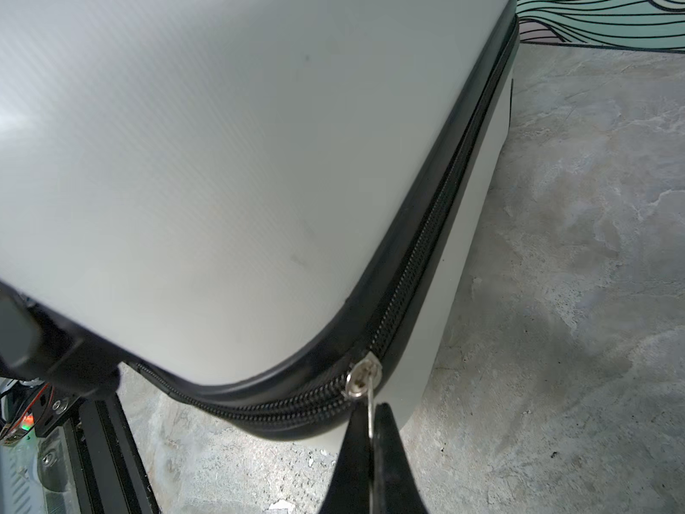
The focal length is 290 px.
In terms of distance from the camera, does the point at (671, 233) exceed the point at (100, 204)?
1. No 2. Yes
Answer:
2. Yes
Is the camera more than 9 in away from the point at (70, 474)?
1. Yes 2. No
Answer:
1. Yes
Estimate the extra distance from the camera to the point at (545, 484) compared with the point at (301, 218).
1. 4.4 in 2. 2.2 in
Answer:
1. 4.4 in
